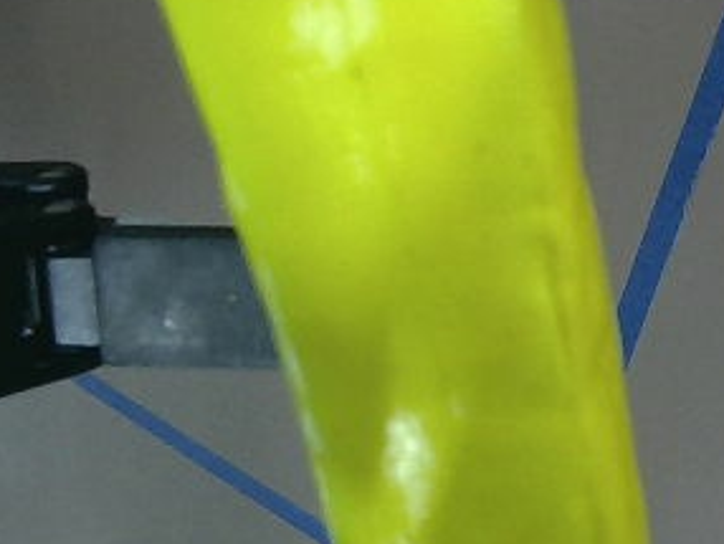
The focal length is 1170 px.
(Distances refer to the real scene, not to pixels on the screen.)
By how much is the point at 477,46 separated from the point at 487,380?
0.03m

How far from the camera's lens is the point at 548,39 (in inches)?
4.25

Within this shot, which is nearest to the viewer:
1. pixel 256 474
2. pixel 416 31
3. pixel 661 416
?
pixel 416 31

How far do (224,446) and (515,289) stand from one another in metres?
0.40

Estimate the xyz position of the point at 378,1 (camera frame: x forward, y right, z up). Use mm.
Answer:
(103, 1, 24)

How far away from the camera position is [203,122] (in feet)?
1.51

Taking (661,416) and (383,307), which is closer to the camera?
(383,307)

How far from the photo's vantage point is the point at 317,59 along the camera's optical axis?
0.350 ft

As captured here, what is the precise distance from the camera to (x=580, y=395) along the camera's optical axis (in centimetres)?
11.6

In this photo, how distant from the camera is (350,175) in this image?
0.363 feet

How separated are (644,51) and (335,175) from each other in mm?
259

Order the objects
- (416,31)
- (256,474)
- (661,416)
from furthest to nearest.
(256,474)
(661,416)
(416,31)

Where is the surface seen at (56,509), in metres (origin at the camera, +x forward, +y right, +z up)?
(0.582, -0.148, -0.116)

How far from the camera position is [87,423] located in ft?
1.81

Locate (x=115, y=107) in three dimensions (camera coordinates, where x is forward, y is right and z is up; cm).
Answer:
(48.5, -10.1, 6.8)

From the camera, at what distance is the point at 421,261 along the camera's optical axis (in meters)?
0.11

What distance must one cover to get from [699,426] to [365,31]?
0.30m

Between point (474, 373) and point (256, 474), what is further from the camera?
point (256, 474)

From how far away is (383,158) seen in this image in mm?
109

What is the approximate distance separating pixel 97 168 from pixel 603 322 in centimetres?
40.8

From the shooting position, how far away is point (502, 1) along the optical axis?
10.4 cm
